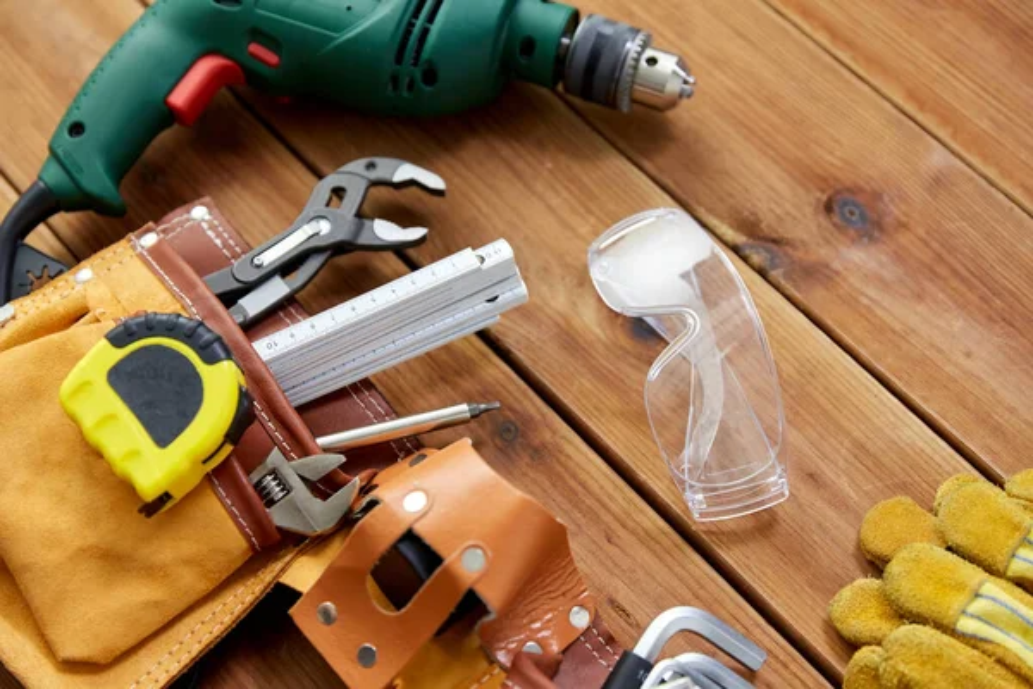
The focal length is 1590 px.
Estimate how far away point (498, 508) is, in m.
0.594
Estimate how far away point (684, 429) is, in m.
0.697
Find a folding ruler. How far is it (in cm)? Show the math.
Pixel: (393, 322)
Edge pixels: (272, 371), (517, 271)
Size in pixels = √((517 − 272)² + (371 − 271)²) = 265 px
Actual size ≈ 11.1 cm
Distance from the camera = focal length × actual size ÷ size in pixels = 1590 × 11.1 ÷ 265 = 66.6 cm
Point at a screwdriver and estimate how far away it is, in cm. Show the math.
Pixel: (407, 426)
Edge pixels: (319, 445), (501, 405)
Size in pixels = √((501 − 319)² + (445 − 405)²) = 186 px
Actual size ≈ 7.8 cm
Distance from the camera = focal length × actual size ÷ size in pixels = 1590 × 7.8 ÷ 186 = 66.7 cm
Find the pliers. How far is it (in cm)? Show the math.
Pixel: (321, 238)
Edge pixels: (222, 302), (424, 169)
Size in pixels = √((424 − 222)² + (302 − 169)²) = 242 px
Actual size ≈ 10.4 cm
Distance from the camera = focal length × actual size ÷ size in pixels = 1590 × 10.4 ÷ 242 = 68.3 cm
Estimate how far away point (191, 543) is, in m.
0.624
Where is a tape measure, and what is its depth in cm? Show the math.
Pixel: (159, 403)
Edge pixels: (133, 317), (185, 495)
Size in pixels = √((185 − 133)² + (495 − 317)²) = 185 px
Actual size ≈ 7.1 cm
Distance from the camera = focal length × actual size ÷ size in pixels = 1590 × 7.1 ÷ 185 = 61.0 cm
